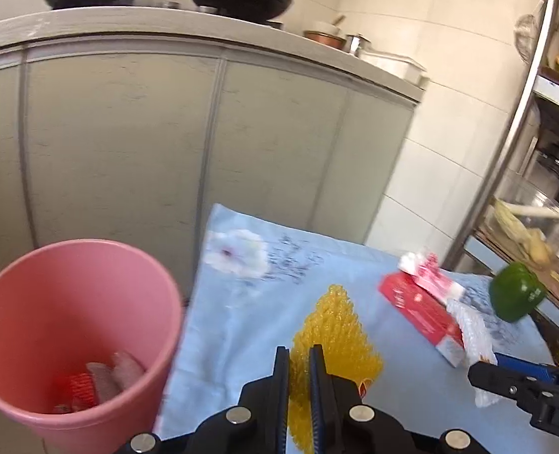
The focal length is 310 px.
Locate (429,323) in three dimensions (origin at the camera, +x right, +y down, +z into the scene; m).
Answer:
(0.167, 0.104, 0.305)

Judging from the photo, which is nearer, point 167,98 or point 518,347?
point 518,347

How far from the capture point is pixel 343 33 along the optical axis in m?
1.182

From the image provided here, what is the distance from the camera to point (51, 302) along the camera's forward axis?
0.298m

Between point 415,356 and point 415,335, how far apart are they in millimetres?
33

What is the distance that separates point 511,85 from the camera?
2.383 feet

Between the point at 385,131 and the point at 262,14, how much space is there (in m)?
0.568

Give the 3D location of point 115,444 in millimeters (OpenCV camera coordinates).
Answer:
(-147, 176, 189)

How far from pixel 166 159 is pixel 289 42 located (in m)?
0.374

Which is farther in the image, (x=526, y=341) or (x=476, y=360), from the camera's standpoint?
(x=526, y=341)

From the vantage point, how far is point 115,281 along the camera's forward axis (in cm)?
32.8

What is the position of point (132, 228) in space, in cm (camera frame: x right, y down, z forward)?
(-33.0, -0.7, 64.6)

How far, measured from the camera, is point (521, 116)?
1.485 ft

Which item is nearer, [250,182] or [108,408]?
[108,408]

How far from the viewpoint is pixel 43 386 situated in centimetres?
26.4

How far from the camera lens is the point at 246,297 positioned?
11.94 inches

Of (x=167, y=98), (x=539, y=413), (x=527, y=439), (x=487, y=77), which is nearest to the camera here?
(x=539, y=413)

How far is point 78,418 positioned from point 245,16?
946 mm

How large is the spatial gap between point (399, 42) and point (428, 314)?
1156mm

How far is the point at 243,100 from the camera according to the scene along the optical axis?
65.5 centimetres

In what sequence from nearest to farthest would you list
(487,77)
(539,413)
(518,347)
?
(539,413) < (518,347) < (487,77)

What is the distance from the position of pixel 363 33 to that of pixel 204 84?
95.0cm

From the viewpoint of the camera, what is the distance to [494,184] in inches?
20.78
